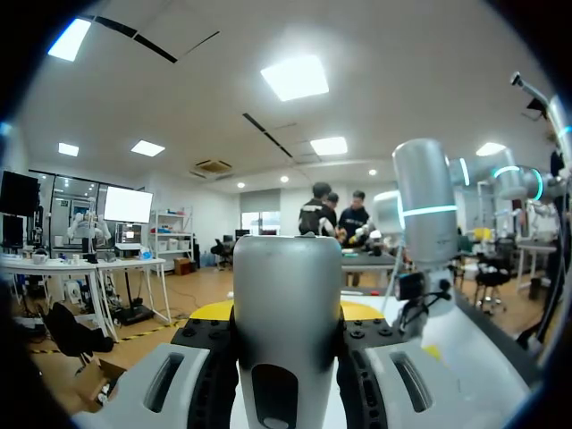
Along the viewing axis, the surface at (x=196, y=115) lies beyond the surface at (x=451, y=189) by 1.92 meters.
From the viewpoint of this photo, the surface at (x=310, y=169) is 4.31 meters away.
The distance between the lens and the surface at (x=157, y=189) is 3.91 meters.
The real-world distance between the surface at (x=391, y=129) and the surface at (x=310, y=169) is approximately 2.17 meters.
